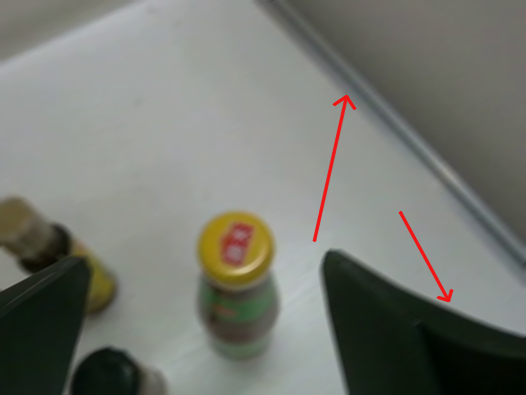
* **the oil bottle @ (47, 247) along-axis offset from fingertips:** 7 cm
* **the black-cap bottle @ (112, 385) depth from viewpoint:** 24 cm
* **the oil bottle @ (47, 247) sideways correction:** 10 cm left
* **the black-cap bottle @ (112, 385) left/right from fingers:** 5 cm left
